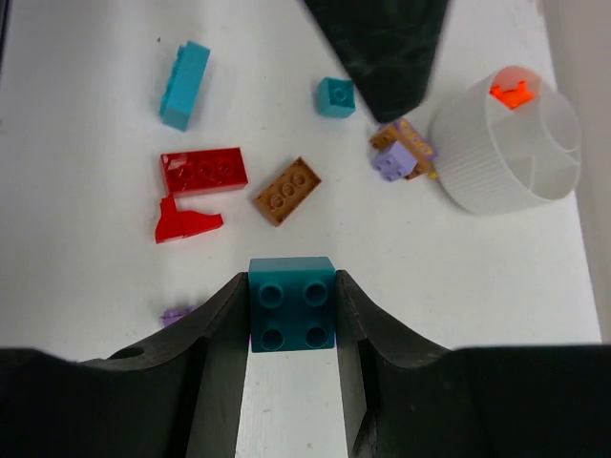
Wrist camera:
- Jaw opening for the small teal lego at column 337, row 96 in centimeters?
- 3.8 centimetres
- would the light blue brick be more than 1 centimetre across
Return a boolean.
- True
- Can I get the width of the brown plate in centimeters?
- 3.2 centimetres
- what is distance of the orange lego at column 512, row 93 to the camera
I need it in centimeters.
- 39.6 centimetres
- What's the end-to-end length of the light blue brick in centimeters?
- 6.9 centimetres
- how far between the white divided dish at column 477, row 180 and the brown plate at column 286, row 190
I need it in centimeters.
- 19.8 centimetres
- What's nearer the camera in this picture, the purple lego at column 395, row 160 or the light blue brick?
- The light blue brick
